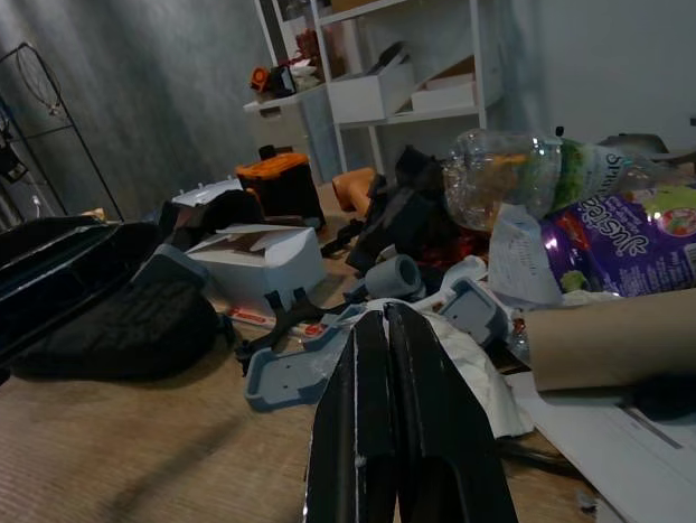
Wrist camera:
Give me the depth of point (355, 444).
7 cm
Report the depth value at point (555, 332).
20 cm
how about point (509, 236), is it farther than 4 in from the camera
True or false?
true
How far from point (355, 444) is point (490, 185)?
24 cm
